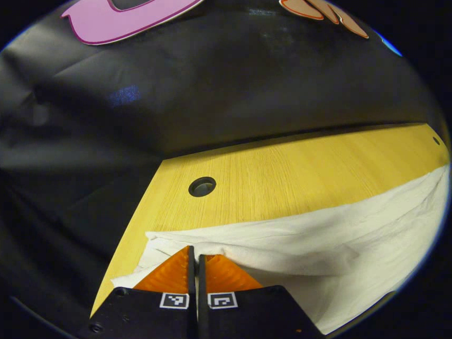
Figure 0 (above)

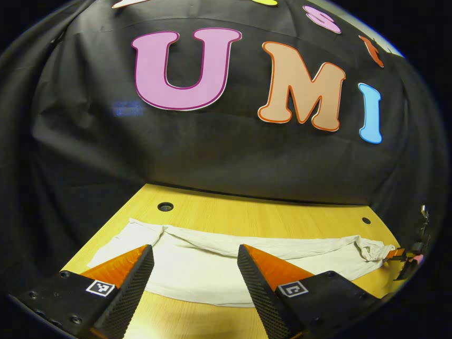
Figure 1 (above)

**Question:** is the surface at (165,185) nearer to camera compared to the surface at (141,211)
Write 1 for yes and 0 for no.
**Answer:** 0

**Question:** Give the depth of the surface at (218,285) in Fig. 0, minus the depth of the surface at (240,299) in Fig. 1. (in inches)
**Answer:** -4.5 inches

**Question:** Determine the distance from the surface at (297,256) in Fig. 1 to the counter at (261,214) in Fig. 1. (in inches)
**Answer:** ~5.9 inches

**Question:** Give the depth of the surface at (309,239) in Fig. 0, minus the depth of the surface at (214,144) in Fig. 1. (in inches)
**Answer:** -7.6 inches

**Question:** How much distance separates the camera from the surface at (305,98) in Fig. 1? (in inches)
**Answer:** ~11.1 inches

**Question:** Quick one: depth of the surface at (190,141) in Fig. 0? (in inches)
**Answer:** ~14.9 inches

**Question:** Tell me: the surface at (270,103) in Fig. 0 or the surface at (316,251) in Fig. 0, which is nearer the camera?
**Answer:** the surface at (316,251) in Fig. 0

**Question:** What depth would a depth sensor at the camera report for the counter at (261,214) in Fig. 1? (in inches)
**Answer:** ~15.4 inches

